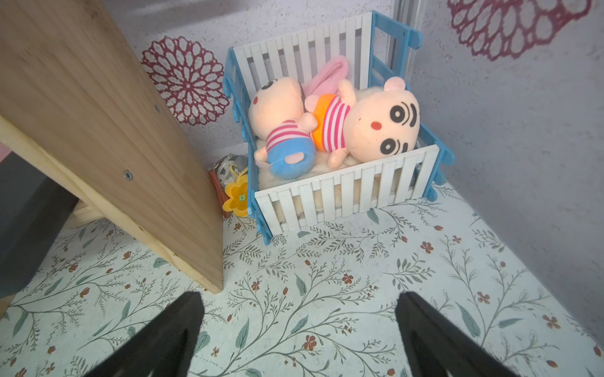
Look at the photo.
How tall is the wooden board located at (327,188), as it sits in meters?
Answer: As it sits, the wooden board located at (327,188) is 0.093 m tall.
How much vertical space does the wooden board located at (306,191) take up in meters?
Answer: In this pose, the height of the wooden board located at (306,191) is 0.092 m.
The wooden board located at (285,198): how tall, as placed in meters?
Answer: The wooden board located at (285,198) stands 0.093 m high.
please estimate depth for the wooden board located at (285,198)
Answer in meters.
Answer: The wooden board located at (285,198) is at a depth of 0.311 m.
